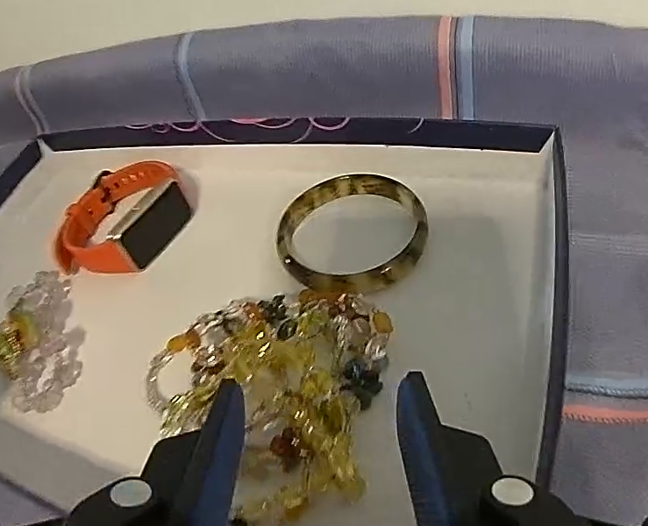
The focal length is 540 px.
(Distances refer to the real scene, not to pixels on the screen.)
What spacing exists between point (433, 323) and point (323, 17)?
0.196 meters

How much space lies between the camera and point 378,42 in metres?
0.272

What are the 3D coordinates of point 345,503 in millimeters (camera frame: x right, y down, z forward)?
(6, 73, 151)

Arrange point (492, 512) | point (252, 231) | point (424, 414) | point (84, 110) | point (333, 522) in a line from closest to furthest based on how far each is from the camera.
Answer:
point (492, 512)
point (424, 414)
point (333, 522)
point (252, 231)
point (84, 110)

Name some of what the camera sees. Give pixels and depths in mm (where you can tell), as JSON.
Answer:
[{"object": "brown bangle", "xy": [352, 239]}, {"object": "shallow white tray", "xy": [543, 268]}, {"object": "orange watch", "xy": [126, 229], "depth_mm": 223}]

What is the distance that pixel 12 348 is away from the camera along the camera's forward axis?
0.206 metres

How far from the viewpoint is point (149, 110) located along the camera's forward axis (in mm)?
348

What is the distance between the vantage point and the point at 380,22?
273mm

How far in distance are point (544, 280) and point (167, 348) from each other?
0.477 ft

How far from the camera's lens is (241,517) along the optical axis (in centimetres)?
15.1

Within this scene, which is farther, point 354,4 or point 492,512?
point 354,4

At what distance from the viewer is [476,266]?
0.654 ft

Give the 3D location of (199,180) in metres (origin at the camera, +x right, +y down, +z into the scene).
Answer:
(-0.064, -0.042, 0.268)

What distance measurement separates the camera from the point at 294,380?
6.44 inches

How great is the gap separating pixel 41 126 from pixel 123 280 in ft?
0.821

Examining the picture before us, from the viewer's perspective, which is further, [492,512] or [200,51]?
[200,51]

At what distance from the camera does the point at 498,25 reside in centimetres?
24.8

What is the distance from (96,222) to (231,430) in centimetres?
19.8
